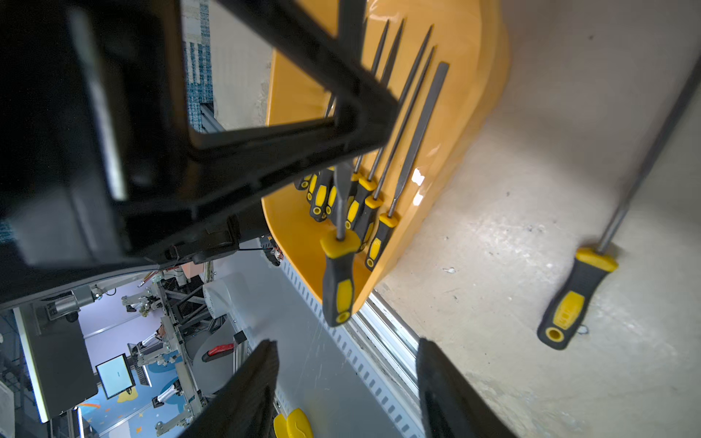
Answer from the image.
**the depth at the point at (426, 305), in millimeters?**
229 mm.

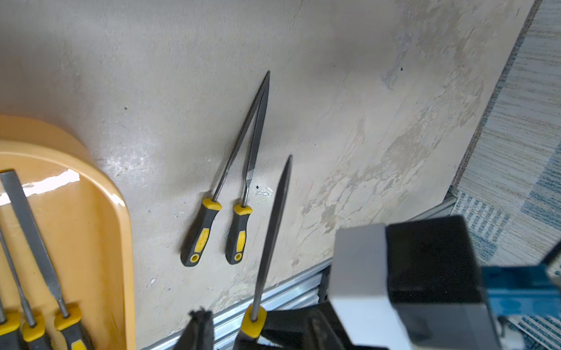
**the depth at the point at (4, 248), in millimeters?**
164 mm.

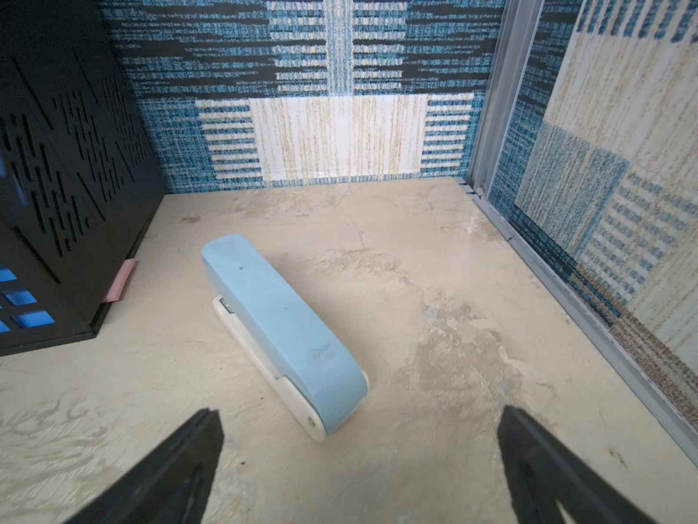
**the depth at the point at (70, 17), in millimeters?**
273 mm.

